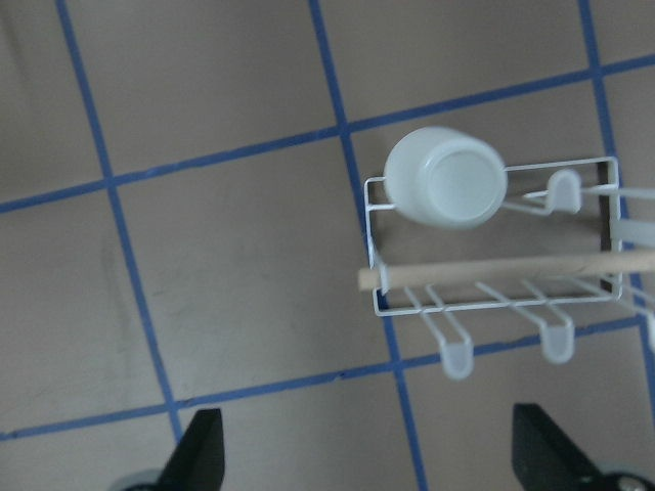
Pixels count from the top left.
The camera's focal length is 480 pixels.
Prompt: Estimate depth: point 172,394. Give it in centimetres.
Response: 49.1

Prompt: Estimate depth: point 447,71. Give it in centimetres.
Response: 43.7

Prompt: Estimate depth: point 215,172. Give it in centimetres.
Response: 46.1

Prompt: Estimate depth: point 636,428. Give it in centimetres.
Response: 46.4

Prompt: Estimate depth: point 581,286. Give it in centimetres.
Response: 45.1

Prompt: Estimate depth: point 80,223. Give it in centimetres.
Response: 47.6

